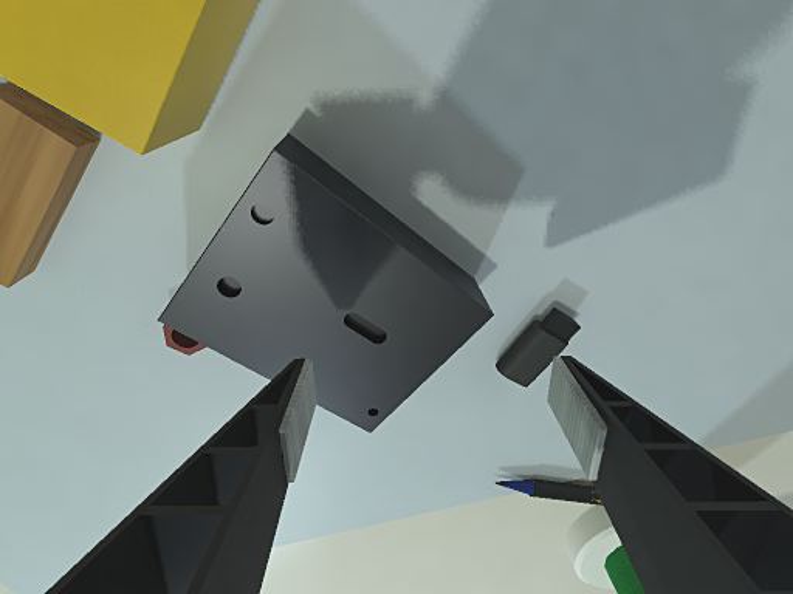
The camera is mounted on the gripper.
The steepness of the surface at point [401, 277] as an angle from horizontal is 0 degrees.
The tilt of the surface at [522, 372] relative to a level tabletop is 1 degree.
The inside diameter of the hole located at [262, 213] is 0.008 m.
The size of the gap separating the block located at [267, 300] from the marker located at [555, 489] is 0.117 m.
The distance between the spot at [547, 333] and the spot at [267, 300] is 0.140 m.
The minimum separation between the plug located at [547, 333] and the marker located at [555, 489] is 0.085 m.
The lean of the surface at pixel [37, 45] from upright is 90 degrees.
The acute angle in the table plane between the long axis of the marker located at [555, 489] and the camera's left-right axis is 16 degrees.
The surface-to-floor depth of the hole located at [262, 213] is 0.004 m.
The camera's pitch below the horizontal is 61 degrees.
